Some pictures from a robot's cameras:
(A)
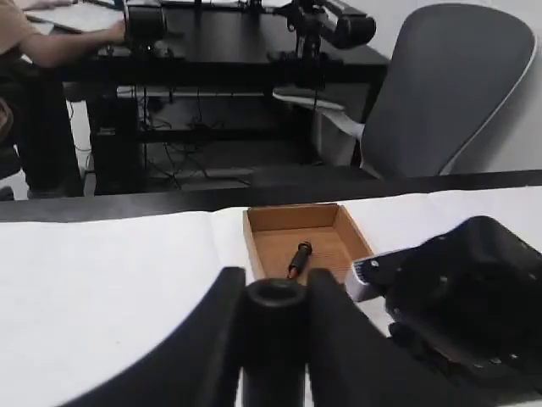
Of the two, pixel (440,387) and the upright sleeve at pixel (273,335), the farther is the upright sleeve at pixel (273,335).
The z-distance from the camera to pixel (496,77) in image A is 952 millimetres.
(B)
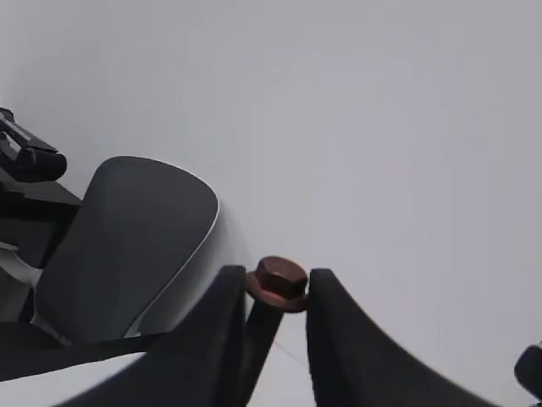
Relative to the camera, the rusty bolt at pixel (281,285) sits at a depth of 113 millimetres.
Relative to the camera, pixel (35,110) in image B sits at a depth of 1644 millimetres.
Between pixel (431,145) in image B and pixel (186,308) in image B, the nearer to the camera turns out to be pixel (431,145) in image B.
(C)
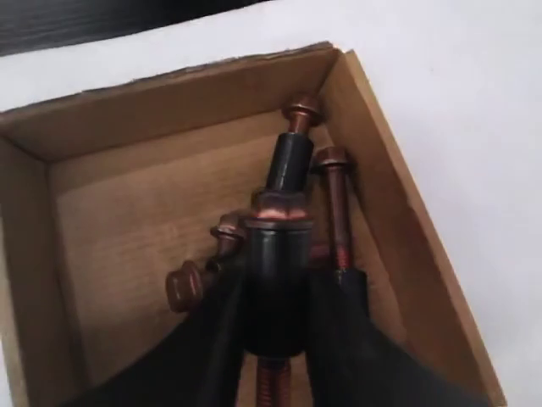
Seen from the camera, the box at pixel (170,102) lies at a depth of 176 millimetres.
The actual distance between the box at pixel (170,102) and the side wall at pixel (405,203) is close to 107 millimetres.
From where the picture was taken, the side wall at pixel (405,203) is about 173 millimetres away.
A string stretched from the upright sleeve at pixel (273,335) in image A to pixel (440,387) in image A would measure 42 millimetres.
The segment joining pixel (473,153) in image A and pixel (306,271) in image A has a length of 819 millimetres.
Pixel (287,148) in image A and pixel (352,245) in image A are 1850 millimetres apart.
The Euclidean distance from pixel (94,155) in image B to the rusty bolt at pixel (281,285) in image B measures 1409 millimetres.
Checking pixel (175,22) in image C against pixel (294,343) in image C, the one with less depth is pixel (294,343) in image C.
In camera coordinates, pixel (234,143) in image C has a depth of 209 millimetres.
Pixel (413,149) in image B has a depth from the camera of 782 millimetres.
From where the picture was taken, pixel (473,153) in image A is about 1161 millimetres away.
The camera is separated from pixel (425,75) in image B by 771 millimetres.
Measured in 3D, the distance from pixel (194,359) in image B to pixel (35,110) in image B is 1845 millimetres.
